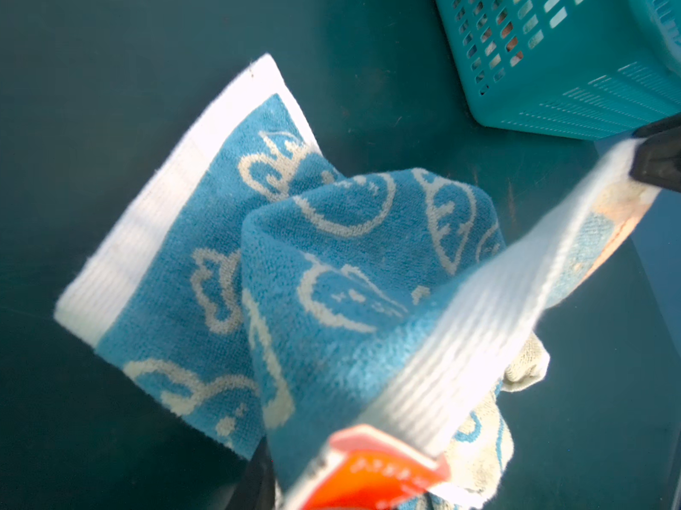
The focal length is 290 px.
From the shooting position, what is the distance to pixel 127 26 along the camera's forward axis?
0.389ft

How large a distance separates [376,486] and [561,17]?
0.251 metres

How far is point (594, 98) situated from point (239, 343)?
29.0 centimetres

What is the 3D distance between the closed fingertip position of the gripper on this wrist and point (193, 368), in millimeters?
45

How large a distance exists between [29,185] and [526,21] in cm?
28.3

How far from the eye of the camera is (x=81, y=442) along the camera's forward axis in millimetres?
79

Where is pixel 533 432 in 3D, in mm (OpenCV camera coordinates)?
(138, 121, 216)

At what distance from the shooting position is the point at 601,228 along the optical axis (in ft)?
0.442

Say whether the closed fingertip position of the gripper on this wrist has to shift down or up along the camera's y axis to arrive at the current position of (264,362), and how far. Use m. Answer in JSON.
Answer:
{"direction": "up", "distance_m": 0.025}

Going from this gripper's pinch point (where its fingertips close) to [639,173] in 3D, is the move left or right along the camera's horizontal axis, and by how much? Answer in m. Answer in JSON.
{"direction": "right", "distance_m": 0.134}

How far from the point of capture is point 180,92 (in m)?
0.125

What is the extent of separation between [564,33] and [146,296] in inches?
10.26

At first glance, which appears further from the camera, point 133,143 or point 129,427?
point 133,143

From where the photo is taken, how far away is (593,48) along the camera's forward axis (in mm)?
184

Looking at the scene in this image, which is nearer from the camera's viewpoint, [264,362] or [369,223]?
[264,362]

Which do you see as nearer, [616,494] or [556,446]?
[556,446]

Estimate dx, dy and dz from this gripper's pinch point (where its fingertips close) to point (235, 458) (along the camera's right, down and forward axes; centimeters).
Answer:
(-3.0, 1.8, 1.3)

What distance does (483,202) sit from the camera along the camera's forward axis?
155 mm

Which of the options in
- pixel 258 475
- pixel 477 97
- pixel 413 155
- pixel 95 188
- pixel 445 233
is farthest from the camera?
pixel 477 97

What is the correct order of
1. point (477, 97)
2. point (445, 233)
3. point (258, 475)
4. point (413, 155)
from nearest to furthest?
point (258, 475) → point (445, 233) → point (413, 155) → point (477, 97)

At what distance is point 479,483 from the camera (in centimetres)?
13.5

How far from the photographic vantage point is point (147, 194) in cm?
10.3

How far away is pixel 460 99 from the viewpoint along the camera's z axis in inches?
10.36

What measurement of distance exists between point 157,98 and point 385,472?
15.1 cm

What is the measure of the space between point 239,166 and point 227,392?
3.44 inches

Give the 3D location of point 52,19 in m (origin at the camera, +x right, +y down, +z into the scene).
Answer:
(-0.111, -0.085, 0.103)

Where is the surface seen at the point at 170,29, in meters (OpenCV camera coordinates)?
(-0.079, -0.097, 0.129)
